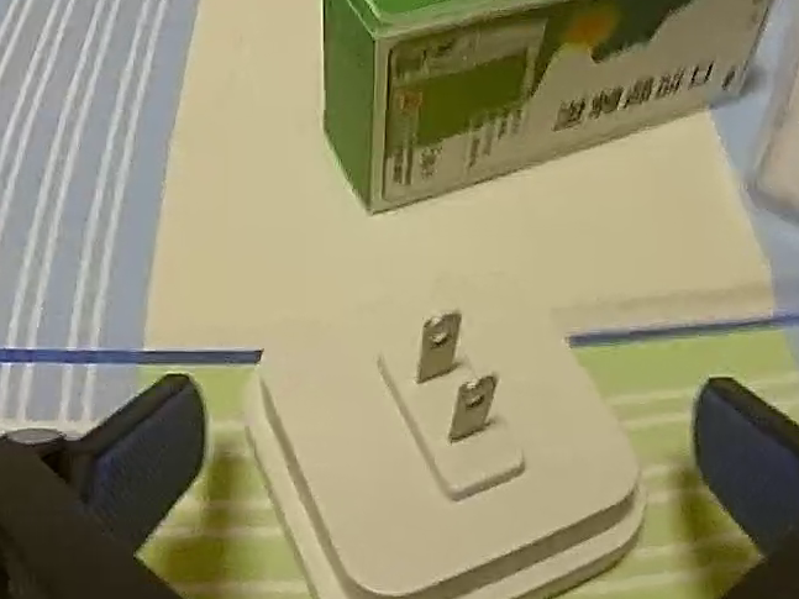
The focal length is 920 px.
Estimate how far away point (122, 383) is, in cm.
17.9
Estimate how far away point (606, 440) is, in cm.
15.3
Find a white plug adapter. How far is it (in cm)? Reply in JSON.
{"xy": [447, 468], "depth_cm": 14.5}
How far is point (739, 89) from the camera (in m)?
0.249
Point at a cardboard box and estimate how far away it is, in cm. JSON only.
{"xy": [488, 45], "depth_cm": 19.1}
